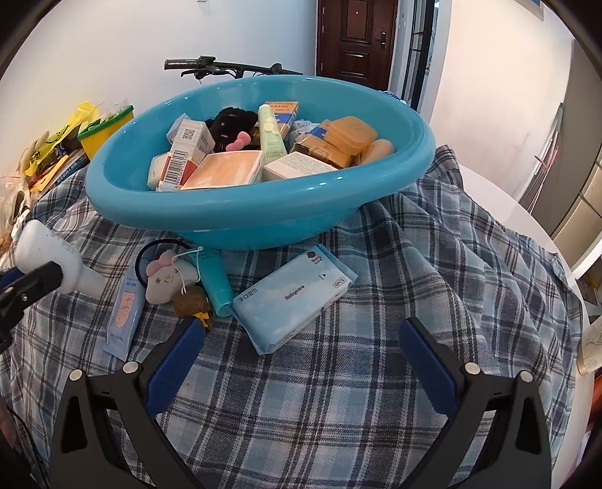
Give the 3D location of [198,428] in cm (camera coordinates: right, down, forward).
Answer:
(-6.5, 11.5, 10.6)

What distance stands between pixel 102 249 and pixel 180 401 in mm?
181

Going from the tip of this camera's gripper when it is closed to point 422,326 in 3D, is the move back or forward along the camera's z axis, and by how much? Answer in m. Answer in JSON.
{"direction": "back", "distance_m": 0.040}

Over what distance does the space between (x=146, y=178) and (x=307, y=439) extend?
0.287 m

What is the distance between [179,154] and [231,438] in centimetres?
21.0

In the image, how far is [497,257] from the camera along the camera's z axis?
0.579 ft

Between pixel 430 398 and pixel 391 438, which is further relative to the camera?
pixel 391 438

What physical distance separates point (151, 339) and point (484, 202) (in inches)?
16.98

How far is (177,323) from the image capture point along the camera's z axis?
15.2cm

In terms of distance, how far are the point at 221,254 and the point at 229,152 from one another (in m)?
0.093

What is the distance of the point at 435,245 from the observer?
0.175 m

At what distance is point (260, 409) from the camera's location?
11.9 cm

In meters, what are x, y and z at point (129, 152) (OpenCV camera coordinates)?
(-0.190, -0.111, 0.191)

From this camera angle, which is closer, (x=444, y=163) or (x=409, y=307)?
(x=409, y=307)

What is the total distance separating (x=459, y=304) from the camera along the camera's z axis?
0.407ft

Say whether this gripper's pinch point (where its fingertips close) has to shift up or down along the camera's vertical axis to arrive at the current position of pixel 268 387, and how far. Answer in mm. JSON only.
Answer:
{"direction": "down", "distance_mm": 50}

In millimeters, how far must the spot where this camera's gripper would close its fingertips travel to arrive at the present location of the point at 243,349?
52

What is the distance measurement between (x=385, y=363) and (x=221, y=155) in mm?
216

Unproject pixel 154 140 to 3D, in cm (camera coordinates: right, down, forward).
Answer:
(-18.8, -14.3, 23.1)

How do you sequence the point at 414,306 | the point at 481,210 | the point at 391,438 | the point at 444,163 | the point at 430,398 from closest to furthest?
the point at 430,398 < the point at 391,438 < the point at 414,306 < the point at 481,210 < the point at 444,163

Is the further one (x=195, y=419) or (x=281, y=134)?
(x=281, y=134)

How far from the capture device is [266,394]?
0.126 meters

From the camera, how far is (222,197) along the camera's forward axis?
0.090 metres

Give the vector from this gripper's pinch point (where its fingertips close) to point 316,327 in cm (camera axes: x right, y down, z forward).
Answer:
(1.1, 1.7, 2.7)

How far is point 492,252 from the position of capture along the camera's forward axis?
0.181m

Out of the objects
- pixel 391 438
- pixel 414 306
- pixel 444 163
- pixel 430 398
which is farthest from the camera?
pixel 444 163

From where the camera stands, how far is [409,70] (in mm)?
1832
